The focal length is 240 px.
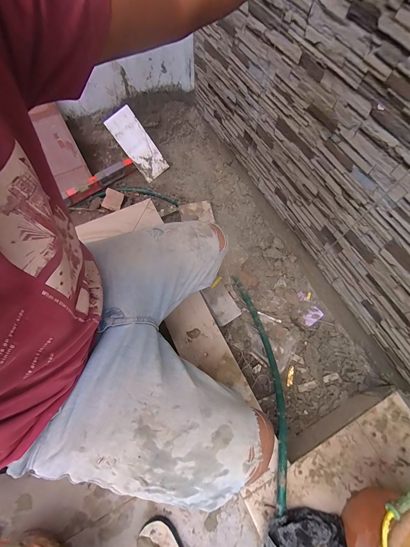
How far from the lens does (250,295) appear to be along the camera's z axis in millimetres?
809

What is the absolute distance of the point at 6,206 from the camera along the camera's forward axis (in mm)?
209

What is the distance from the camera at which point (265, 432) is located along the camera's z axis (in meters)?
0.369

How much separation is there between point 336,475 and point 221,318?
427 millimetres

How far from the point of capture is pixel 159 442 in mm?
324

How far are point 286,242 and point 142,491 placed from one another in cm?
72.6

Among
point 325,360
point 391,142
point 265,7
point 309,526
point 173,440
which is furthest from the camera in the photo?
point 325,360

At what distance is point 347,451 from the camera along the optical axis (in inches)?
20.30

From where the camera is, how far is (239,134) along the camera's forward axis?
77.9 cm

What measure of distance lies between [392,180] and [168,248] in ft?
1.401

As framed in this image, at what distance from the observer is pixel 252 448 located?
0.345 metres

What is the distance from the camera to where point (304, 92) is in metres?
0.504

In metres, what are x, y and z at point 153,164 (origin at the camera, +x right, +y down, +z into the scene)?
(-0.204, -0.430, 0.944)

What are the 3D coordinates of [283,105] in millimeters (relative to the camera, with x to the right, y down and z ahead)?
(186, -399, 566)

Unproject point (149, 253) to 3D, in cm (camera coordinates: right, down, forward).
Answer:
(-10.7, -3.8, 46.4)

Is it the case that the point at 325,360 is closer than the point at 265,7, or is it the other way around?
the point at 265,7

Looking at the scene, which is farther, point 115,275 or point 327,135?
point 327,135

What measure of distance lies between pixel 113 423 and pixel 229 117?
879mm

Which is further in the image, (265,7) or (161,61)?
(161,61)

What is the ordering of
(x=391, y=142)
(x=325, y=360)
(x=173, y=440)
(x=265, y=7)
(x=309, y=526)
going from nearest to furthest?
(x=173, y=440) < (x=391, y=142) < (x=309, y=526) < (x=265, y=7) < (x=325, y=360)

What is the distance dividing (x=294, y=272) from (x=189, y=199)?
0.476 meters

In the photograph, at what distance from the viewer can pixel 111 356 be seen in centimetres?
36.8

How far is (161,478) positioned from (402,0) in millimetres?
713
